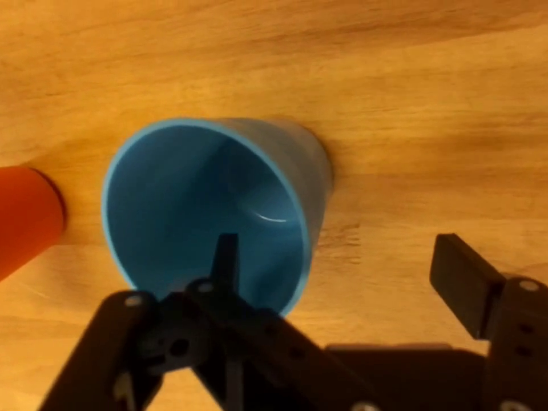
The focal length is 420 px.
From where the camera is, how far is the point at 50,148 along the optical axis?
0.851 feet

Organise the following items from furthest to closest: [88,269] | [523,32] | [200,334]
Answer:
[88,269] → [523,32] → [200,334]

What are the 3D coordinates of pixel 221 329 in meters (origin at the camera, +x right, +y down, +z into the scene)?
(-0.012, 0.029, 0.096)

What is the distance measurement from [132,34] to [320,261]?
0.504ft

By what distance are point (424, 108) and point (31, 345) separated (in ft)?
1.110

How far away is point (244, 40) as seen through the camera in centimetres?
19.8

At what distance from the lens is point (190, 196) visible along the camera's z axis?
0.624 ft

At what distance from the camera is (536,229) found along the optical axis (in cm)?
18.2

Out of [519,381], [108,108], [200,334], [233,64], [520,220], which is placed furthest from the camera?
[108,108]

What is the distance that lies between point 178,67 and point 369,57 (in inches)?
3.75

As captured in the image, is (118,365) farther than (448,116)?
No

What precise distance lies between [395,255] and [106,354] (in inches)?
6.00

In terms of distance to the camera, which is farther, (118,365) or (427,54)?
(427,54)

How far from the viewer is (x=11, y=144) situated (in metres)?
0.270

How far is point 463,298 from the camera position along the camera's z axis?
143 millimetres

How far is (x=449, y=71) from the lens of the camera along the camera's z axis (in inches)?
6.86

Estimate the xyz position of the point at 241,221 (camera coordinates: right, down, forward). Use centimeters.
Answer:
(-1.7, 0.8, 21.5)

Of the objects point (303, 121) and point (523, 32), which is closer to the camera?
point (523, 32)

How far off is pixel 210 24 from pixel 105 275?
0.578 ft

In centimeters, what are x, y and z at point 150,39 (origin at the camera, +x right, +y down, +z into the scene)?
(-6.3, -8.5, 21.4)

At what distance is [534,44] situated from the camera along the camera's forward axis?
162mm

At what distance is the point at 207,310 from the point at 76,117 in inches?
7.41

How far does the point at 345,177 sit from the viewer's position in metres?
0.203
